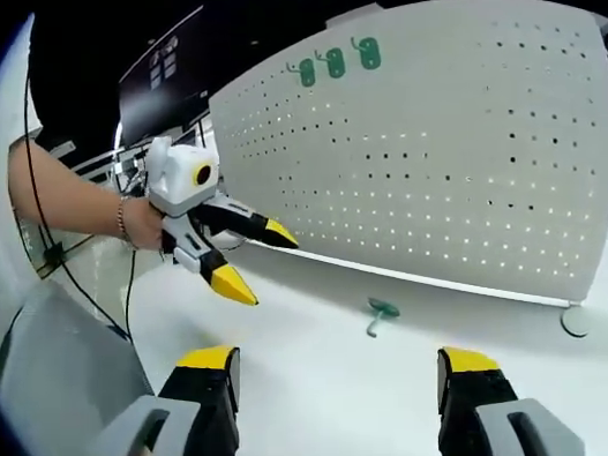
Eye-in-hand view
depth difference (the spot at (208, 344) farther than the pegboard at (471, 161)):
74 millimeters
measured depth of the spot at (338, 216):
377 millimeters
camera range to the loose hook at (382, 314):
277 millimeters
range to the spot at (482, 333):
198 millimeters
camera-to-spot at (143, 107) distance:
731 millimeters
more remote of the spot at (524, 124) and the spot at (163, 326):
The spot at (163, 326)
the spot at (526, 306) depth estimate:
200 millimeters
